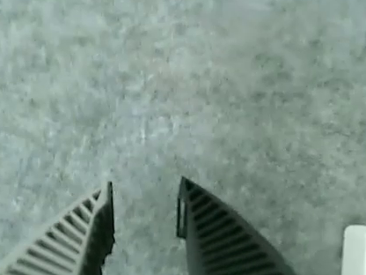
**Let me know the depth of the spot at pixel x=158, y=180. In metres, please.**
Approximately 0.160 m

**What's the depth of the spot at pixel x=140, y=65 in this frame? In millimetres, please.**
Approximately 170 mm

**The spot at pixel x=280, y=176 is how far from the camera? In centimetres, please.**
Approximately 17.1 cm

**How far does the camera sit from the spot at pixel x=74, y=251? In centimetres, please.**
Approximately 9.1 cm

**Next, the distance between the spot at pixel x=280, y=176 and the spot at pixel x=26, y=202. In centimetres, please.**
Approximately 10.2 cm

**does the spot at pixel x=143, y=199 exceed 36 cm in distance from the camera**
No

